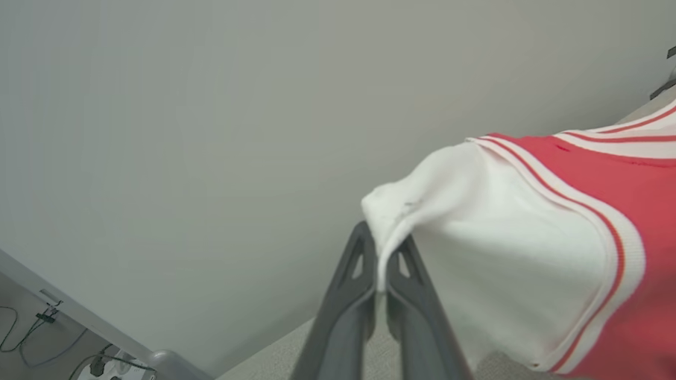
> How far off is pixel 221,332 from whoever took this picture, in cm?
65.5 cm
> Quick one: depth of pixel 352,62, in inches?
19.0 in
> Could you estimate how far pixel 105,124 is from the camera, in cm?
42.8 cm
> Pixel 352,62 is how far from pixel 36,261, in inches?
19.0 in
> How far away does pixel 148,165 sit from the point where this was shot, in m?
0.467 m
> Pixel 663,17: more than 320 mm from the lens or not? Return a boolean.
True
